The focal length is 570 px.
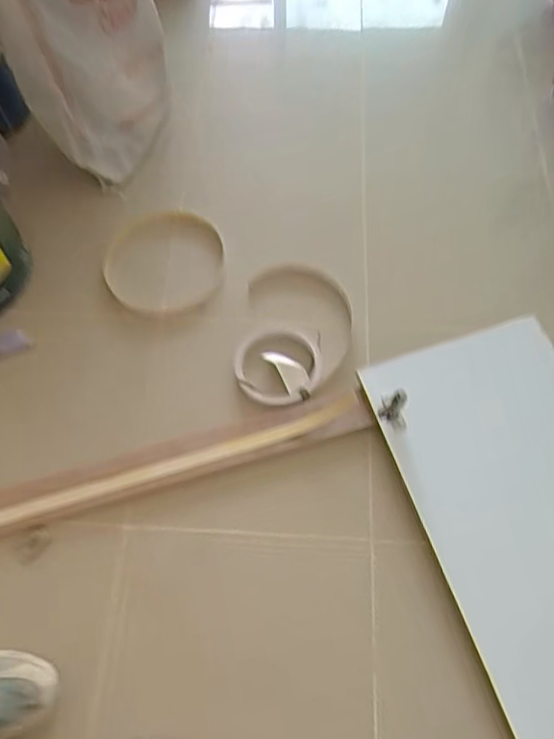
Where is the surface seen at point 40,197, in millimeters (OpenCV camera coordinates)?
(-565, -411, 1355)

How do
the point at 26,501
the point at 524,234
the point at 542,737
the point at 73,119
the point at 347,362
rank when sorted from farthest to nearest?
the point at 524,234 → the point at 73,119 → the point at 347,362 → the point at 26,501 → the point at 542,737

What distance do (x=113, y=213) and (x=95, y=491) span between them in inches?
26.44

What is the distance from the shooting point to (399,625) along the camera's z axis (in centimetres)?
90.8

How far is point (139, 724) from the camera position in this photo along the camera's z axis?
2.910ft

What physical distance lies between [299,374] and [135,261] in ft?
1.444

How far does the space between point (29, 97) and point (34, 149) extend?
0.131 metres

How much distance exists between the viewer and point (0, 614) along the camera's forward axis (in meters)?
0.916

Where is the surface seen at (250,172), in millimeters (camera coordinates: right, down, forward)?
(-76, -566, 1627)

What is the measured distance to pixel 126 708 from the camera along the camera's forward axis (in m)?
0.894

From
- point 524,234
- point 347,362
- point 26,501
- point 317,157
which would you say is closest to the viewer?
point 26,501

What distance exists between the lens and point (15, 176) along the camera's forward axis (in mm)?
1328

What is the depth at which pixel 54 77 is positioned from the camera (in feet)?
3.888

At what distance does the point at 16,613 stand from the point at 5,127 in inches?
40.22

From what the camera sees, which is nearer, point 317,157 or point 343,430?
point 343,430

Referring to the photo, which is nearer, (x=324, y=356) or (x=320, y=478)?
(x=320, y=478)

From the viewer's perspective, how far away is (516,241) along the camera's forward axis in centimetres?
185.2

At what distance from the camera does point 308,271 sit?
3.722ft

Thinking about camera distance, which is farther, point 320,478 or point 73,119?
point 73,119

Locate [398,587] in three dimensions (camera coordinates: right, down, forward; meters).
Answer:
(0.199, 0.356, 0.925)

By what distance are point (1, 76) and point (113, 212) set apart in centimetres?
34.7

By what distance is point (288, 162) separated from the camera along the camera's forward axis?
1.644m

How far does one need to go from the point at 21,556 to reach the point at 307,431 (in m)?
0.521
